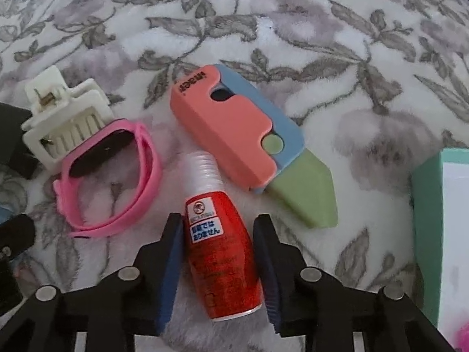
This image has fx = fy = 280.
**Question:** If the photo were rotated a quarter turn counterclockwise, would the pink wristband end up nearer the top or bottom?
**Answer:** Bottom

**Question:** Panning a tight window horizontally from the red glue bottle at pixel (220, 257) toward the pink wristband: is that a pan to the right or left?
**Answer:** Left

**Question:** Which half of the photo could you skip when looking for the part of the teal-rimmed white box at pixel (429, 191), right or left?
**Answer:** Left

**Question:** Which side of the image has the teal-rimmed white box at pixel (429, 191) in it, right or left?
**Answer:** Right

